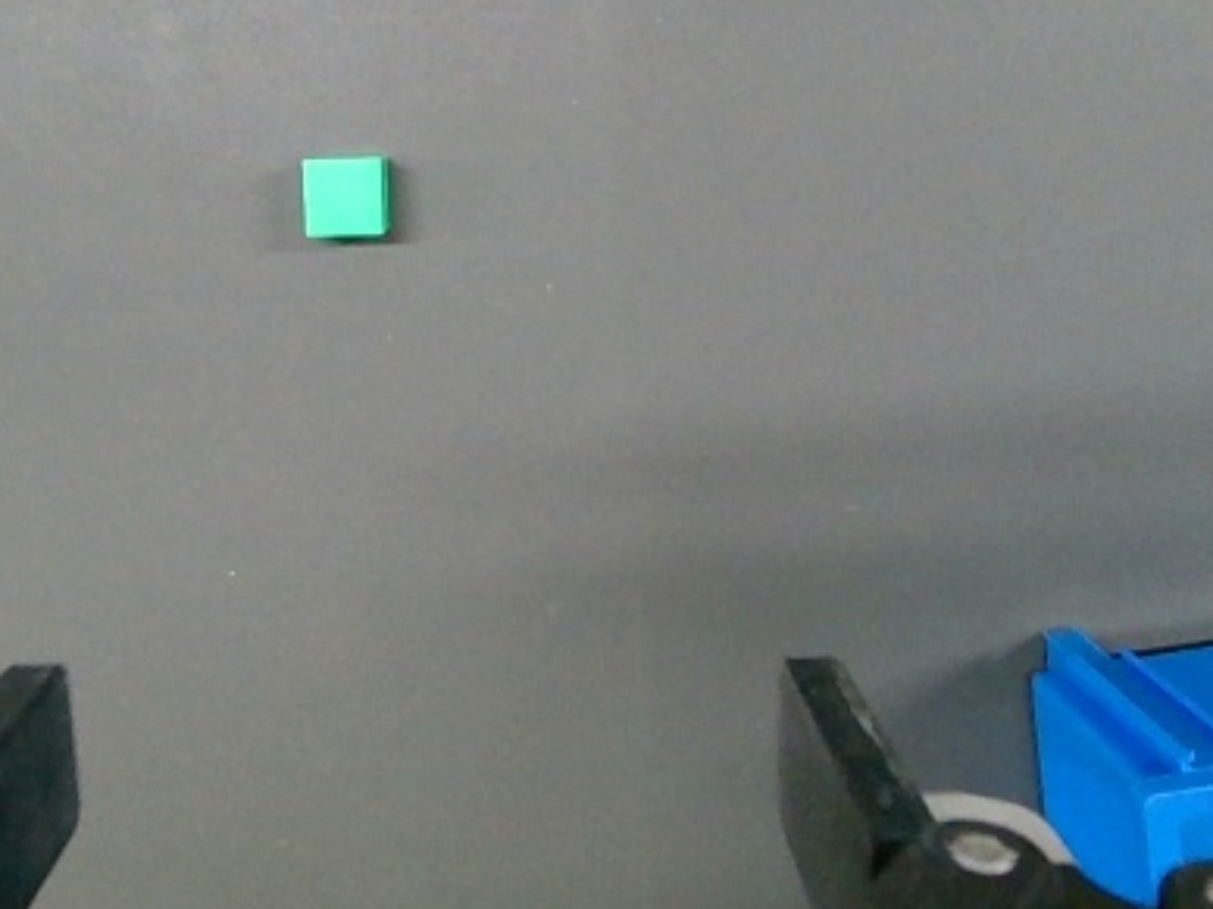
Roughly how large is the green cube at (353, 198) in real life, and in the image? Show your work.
Real span ≈ 3.8 cm
Endpoints: (304, 198), (389, 198)
Apparent span = 389 - 304 = 85 px
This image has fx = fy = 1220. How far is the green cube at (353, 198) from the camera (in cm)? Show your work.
Depth = focal length × real span / apparent span = 1220 × 3.8 / 85 = 54.5 cm
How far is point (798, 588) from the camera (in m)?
0.600
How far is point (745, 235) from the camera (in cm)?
57.9
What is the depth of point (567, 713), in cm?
60.7
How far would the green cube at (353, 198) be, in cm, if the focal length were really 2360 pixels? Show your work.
Depth = focal length × real span / apparent span = 2360 × 3.8 / 85 = 105.5 cm
